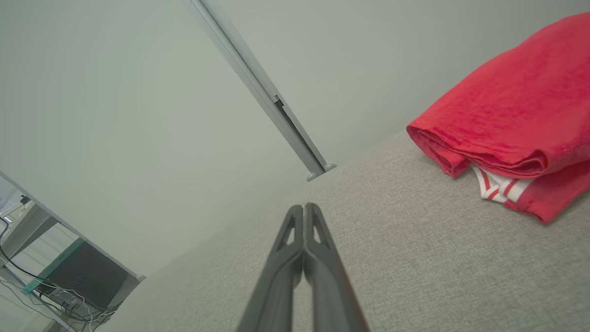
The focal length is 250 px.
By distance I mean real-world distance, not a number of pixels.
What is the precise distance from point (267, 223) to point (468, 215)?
0.971ft

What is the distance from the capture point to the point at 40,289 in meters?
1.438

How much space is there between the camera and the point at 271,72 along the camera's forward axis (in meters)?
0.707

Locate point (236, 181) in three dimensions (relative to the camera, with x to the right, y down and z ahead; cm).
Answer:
(-20.5, 5.5, 86.4)

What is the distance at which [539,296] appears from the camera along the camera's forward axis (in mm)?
130

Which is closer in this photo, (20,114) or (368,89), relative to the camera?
(368,89)

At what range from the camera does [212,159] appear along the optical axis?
0.835 meters

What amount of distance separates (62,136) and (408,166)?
1071 millimetres

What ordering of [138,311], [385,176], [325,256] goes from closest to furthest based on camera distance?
1. [325,256]
2. [385,176]
3. [138,311]

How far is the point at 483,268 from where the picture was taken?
0.159 meters

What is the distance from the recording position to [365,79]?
0.684 meters

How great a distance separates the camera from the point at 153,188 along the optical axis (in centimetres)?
90.2

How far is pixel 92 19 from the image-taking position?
0.683m

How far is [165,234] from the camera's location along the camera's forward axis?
992mm

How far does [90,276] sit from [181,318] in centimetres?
187.1

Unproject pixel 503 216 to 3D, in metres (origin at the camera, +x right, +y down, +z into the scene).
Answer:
(0.160, 0.038, 0.181)

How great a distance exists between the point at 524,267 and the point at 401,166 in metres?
0.181

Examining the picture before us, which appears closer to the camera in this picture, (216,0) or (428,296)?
(428,296)

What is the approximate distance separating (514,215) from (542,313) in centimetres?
7.5

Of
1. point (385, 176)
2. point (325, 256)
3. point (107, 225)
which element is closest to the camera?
point (325, 256)

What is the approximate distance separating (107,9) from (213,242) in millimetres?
672

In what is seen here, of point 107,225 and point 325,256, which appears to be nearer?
point 325,256

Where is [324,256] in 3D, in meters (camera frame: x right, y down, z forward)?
(0.009, 0.027, 0.073)
